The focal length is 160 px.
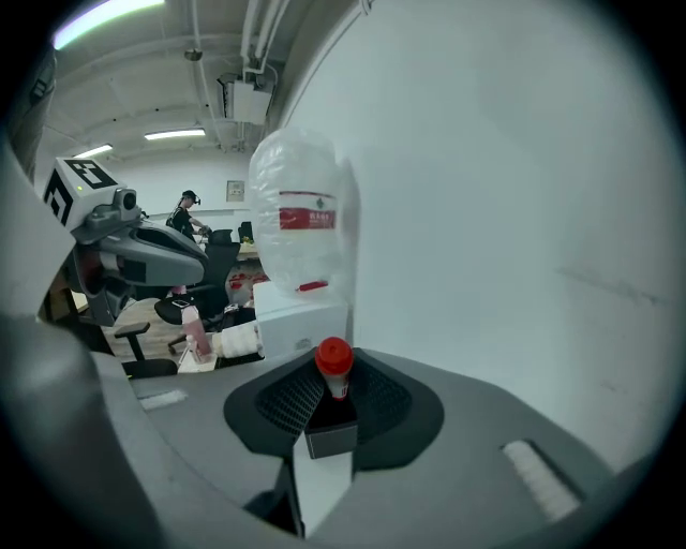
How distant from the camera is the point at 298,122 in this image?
2.858 feet

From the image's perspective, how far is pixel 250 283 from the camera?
1485mm

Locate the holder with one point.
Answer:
(330, 435)

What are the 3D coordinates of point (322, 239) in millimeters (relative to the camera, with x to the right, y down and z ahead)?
(-58, -90, 451)

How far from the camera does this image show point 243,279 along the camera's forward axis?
1.558 m

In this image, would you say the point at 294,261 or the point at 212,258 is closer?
the point at 294,261

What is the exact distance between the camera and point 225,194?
3.147 m

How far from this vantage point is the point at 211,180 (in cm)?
284.2

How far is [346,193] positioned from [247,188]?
13.573 feet

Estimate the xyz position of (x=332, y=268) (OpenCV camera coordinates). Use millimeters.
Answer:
(-31, -9, 511)

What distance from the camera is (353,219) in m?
0.474

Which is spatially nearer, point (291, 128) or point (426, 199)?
point (426, 199)

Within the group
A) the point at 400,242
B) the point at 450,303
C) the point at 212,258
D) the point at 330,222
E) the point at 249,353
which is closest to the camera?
the point at 450,303

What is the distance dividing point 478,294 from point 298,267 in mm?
416

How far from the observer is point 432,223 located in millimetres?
262

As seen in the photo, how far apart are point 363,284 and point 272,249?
0.275 m

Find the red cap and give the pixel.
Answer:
(334, 355)

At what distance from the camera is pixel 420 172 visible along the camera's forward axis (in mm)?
262

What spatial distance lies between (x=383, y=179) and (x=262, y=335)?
1.649 ft
